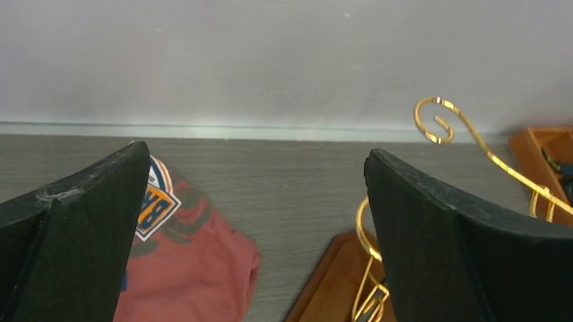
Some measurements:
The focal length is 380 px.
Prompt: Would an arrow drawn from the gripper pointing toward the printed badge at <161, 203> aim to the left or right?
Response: left

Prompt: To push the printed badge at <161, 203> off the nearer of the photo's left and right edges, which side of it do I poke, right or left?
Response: right

